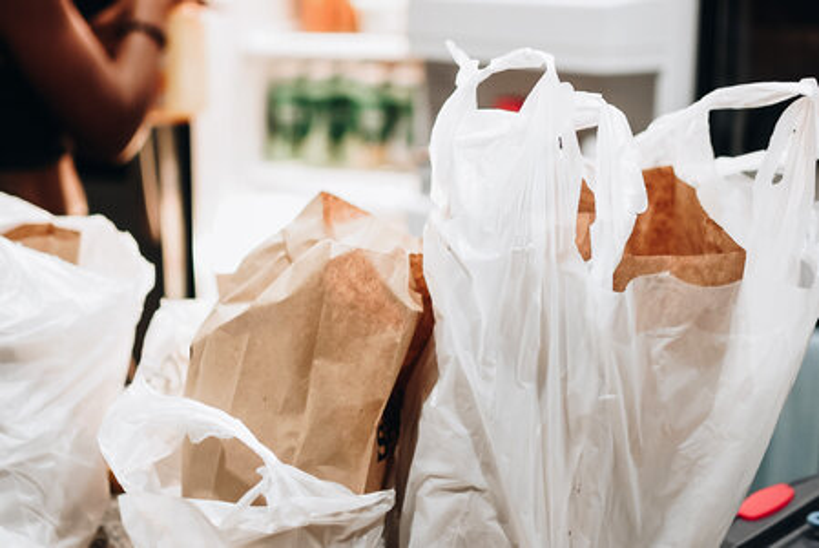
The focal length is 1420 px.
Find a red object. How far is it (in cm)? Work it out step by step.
Position in the image: (767, 501)
Opposite edges: (737, 514), (792, 488)
Apparent size = sqrt((792 - 737)^2 + (514 - 488)^2) = 61 px
Actual size ≈ 5.3 cm
Distance = focal length * actual size / apparent size = 1420 * 5.3 / 61 = 123.4 cm
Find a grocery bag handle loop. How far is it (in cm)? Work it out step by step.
Position in the image: (611, 183)
Opposite edges: (599, 95), (611, 285)
Apparent size = sqrt((611 - 599)^2 + (285 - 95)^2) = 190 px
Actual size ≈ 15.0 cm
Distance = focal length * actual size / apparent size = 1420 * 15.0 / 190 = 112.1 cm
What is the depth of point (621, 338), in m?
1.097
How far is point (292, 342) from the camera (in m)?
1.142
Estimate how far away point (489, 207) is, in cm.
112.8
